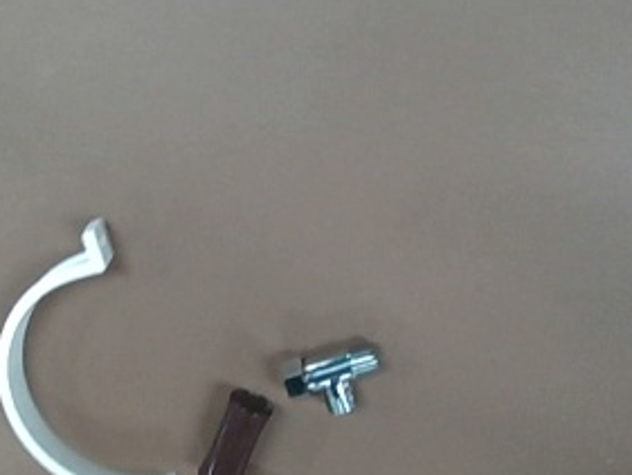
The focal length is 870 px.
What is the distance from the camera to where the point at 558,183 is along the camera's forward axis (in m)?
0.514

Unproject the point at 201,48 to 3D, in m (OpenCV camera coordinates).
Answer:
(-0.065, -0.105, 0.510)

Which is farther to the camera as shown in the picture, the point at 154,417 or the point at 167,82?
the point at 154,417

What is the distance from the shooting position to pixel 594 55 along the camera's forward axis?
1.637 feet

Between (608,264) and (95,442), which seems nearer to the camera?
(608,264)

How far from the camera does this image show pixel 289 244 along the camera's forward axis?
0.531 m

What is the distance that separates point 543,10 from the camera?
49.6 cm

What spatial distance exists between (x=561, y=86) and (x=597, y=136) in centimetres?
3.5

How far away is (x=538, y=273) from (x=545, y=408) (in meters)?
0.088

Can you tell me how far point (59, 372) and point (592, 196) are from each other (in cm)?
34.7

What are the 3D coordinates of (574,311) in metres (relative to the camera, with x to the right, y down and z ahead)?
(0.157, 0.046, 0.530)

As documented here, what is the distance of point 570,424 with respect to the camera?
0.545 metres

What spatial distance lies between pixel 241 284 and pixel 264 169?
0.235 feet

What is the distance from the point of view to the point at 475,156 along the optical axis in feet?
1.686

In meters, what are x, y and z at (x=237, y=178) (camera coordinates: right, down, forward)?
(-0.047, -0.033, 0.524)

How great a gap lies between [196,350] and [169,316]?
0.090 feet

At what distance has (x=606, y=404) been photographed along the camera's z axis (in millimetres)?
541

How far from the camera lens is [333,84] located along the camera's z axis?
510mm

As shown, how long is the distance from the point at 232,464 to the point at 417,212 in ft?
0.638

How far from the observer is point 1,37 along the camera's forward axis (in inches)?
20.27

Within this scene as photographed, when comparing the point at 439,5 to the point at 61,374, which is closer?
the point at 439,5
